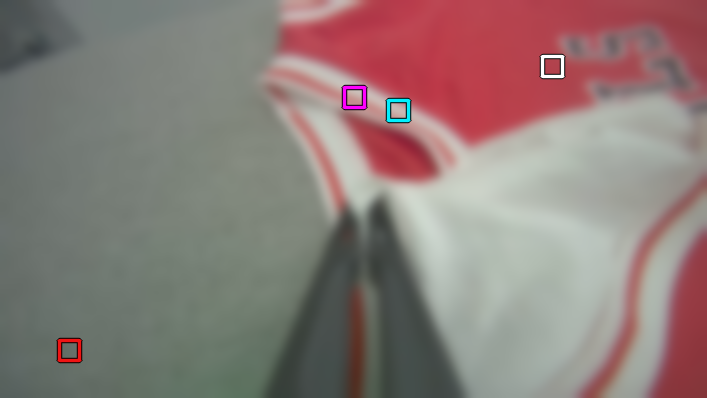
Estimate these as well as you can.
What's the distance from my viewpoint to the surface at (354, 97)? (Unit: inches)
4.8
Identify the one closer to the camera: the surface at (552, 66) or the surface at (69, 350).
surface at (69, 350)
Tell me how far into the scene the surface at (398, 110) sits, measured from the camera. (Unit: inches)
4.7
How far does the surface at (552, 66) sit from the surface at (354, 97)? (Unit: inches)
4.1
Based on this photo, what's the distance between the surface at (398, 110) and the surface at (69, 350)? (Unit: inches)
5.9
